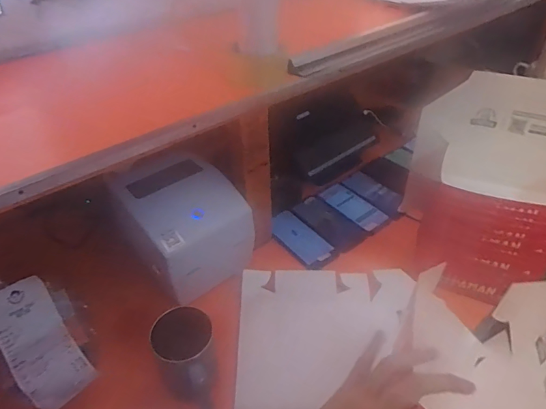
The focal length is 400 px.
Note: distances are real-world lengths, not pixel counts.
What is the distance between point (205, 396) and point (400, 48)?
2.358ft

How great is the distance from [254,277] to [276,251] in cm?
9.2

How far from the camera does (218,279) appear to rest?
699 millimetres

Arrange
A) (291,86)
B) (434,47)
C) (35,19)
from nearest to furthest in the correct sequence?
(291,86), (35,19), (434,47)

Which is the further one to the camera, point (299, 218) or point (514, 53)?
point (514, 53)

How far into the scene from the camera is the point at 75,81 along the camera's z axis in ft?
2.864

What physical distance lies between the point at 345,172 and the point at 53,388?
70.9cm

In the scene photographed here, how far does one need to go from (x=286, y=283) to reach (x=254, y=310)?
75mm

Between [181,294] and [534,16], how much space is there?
1.349 metres

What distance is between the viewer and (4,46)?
0.844 m

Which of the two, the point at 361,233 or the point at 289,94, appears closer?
the point at 289,94

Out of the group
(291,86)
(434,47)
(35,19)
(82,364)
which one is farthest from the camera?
(434,47)

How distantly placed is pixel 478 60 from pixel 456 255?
93.5 cm

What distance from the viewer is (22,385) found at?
0.518 m

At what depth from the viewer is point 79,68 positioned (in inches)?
34.44

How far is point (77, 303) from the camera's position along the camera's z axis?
0.641 meters

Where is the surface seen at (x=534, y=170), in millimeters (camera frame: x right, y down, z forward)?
(408, -53, 627)

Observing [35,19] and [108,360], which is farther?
[35,19]

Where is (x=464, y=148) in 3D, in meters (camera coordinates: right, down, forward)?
(0.308, -0.090, 0.645)

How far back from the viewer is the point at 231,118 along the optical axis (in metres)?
0.603

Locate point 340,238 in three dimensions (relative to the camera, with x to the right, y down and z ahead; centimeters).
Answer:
(14.0, 7.1, 82.4)

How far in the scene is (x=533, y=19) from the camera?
1.252m

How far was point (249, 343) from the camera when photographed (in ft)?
2.158
